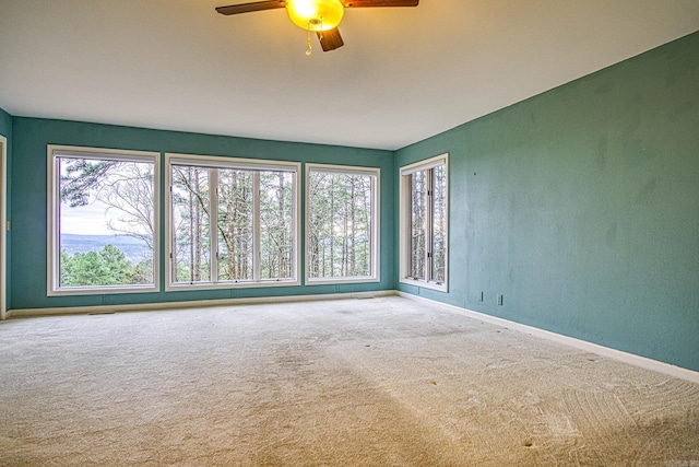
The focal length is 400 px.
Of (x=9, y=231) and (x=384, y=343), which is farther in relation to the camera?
(x=9, y=231)

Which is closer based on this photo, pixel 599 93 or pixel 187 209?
pixel 599 93

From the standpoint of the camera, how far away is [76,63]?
3500mm

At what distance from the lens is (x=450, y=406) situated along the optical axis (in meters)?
2.45

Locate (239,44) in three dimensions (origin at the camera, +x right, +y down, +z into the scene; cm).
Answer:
(-86, -148, 312)

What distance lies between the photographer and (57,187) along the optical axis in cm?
530

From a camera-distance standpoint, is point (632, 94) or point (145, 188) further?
point (145, 188)

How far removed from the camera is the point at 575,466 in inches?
71.9

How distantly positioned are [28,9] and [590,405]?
14.5 feet

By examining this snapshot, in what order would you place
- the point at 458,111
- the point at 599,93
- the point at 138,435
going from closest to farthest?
the point at 138,435 < the point at 599,93 < the point at 458,111

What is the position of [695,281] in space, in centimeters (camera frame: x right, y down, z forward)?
(252, 35, 290)

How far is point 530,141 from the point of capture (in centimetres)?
435

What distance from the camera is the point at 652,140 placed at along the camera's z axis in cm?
318

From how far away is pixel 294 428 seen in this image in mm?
2164

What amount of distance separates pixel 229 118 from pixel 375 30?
9.23ft

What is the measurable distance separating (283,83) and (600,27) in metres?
2.68

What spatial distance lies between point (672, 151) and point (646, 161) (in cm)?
19

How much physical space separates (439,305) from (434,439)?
3.80 metres

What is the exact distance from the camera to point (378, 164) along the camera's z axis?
6965mm

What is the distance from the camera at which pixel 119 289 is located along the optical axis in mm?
5469

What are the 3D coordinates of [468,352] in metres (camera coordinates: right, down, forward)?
(1.06, 1.07, 3.57)

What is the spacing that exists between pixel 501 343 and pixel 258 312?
3.11 metres

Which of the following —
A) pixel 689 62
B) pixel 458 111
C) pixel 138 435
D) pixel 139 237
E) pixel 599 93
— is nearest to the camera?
pixel 138 435
